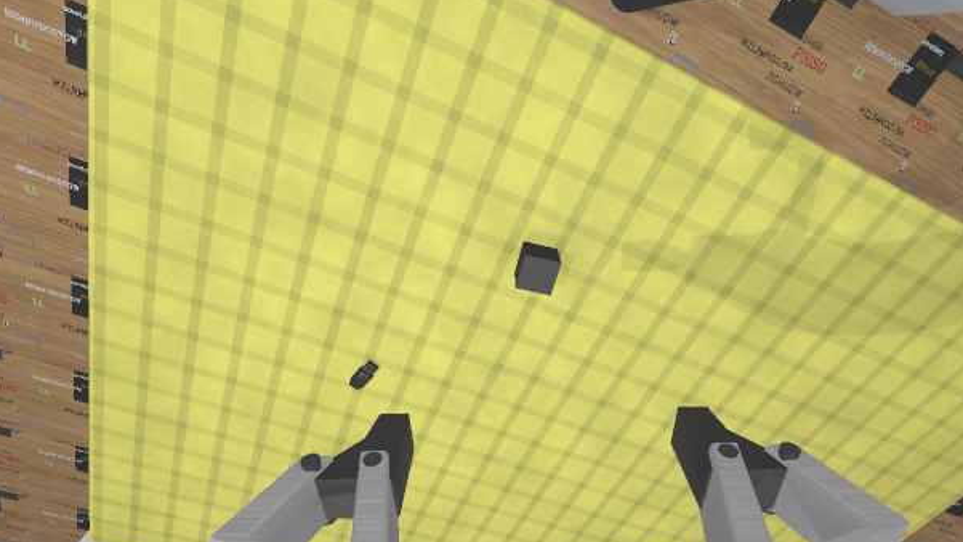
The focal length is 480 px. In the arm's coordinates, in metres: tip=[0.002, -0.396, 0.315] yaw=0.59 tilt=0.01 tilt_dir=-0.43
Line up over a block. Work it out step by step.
Block: at (537, 268)
Spot straight below the gripper: (513, 180)
Offset right in the picture ≈ 0.018 m
Offset up in the picture ≈ -0.065 m
Picture right, in the arm's axes = (cos(yaw), sin(yaw)) = (cos(0.59), sin(0.59)) = (0.831, 0.556)
Picture up, in the arm's axes = (-sin(yaw), cos(yaw)) = (-0.556, 0.831)
Move = offset right · picture right + offset up · picture up = 0.018 · (0.831, 0.556) + (-0.065) · (-0.556, 0.831) = (0.051, -0.044) m
Goal = tip + move = (0.002, -0.396) + (0.051, -0.044) = (0.053, -0.440) m
Length of the move = √(0.051² + (-0.044)²) = 0.067 m
Lined up before moving (within 0.02 m)? 0.067 ≥ 0.02, so no
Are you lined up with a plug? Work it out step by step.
Plug: at (364, 376)
Spot straight below the gripper: (513, 180)
Offset right in the picture ≈ -0.150 m
Offset up in the picture ≈ -0.185 m
Picture right, in the arm's axes = (cos(yaw), sin(yaw)) = (cos(0.59), sin(0.59)) = (0.831, 0.556)
Picture up, in the arm's axes = (-sin(yaw), cos(yaw)) = (-0.556, 0.831)
Move = offset right · picture right + offset up · picture up = -0.150 · (0.831, 0.556) + (-0.185) · (-0.556, 0.831) = (-0.022, -0.237) m
Goal = tip + move = (0.002, -0.396) + (-0.022, -0.237) = (-0.020, -0.633) m
Length of the move = √((-0.022)² + (-0.237)²) = 0.238 m
Lined up (within 0.02 m)? 0.238 ≥ 0.02, so no
